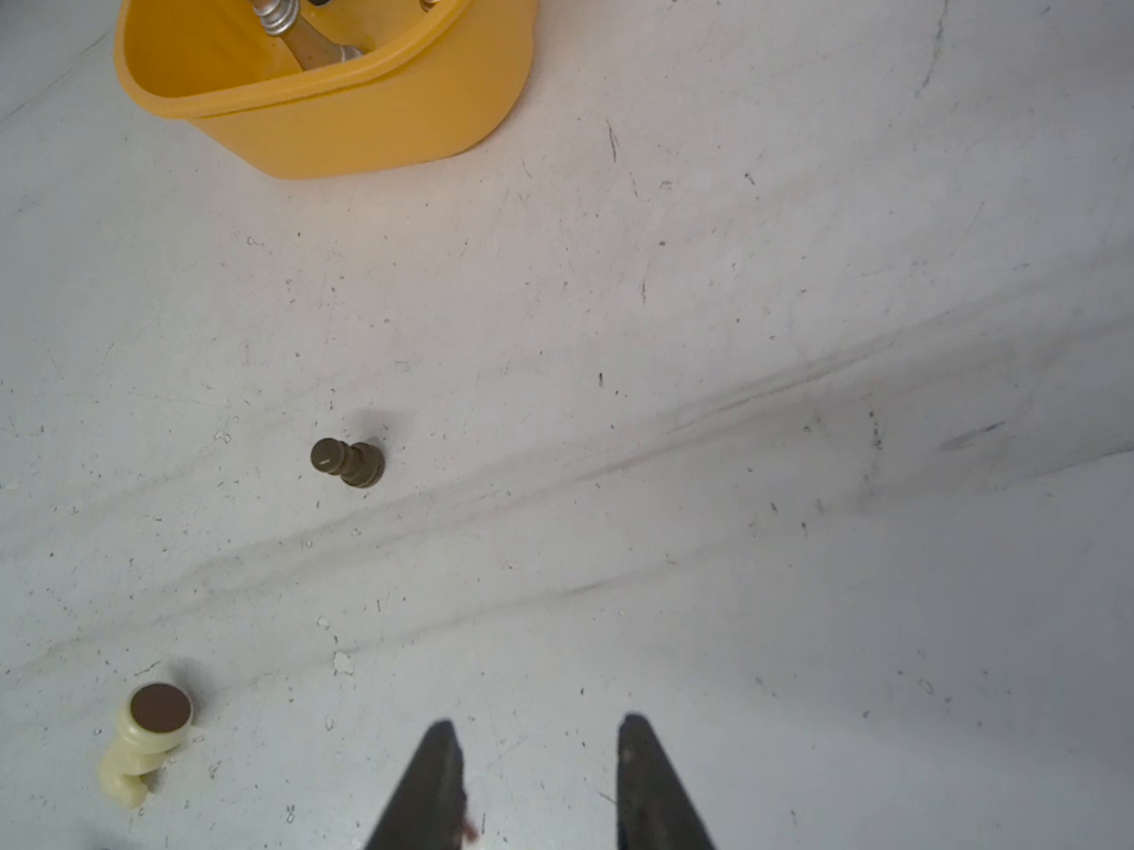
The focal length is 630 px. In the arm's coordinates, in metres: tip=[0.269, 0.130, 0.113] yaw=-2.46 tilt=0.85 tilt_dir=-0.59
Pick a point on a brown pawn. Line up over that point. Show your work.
Brown pawn: pixel (348, 461)
Going straight down, the gripper lands at: (644, 696)
Error right in the image ≈ -0.096 m
Error up in the image ≈ 0.068 m
Image right, in the arm's axes = (cos(yaw), sin(yaw)) = (cos(-2.46), sin(-2.46)) = (-0.777, -0.630)
Image up, in the arm's axes = (-sin(yaw), cos(yaw)) = (0.630, -0.777)
Move = error right × image right + error up × image up = -0.096 × (-0.777, -0.630) + 0.068 × (0.630, -0.777) = (0.117, 0.008) m
Target = tip + move = (0.269, 0.130) + (0.117, 0.008) = (0.386, 0.138) m
Length of the move = √(0.117² + 0.008²) = 0.117 m
Already lined up (within 0.02 m)? 0.117 ≥ 0.02, so no
